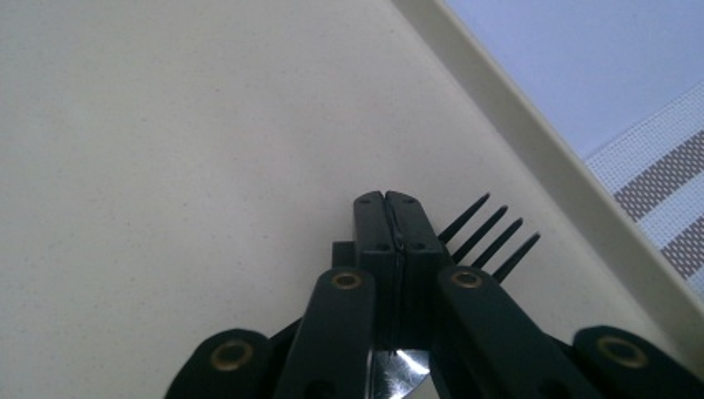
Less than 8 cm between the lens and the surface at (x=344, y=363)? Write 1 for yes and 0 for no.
1
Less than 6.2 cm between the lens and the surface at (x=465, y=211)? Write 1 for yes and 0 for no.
0
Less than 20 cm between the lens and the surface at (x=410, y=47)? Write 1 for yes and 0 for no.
1
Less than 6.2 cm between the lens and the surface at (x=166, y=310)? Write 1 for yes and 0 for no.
0
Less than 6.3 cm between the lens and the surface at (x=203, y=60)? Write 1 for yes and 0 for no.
0
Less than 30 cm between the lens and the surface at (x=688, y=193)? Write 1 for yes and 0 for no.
1
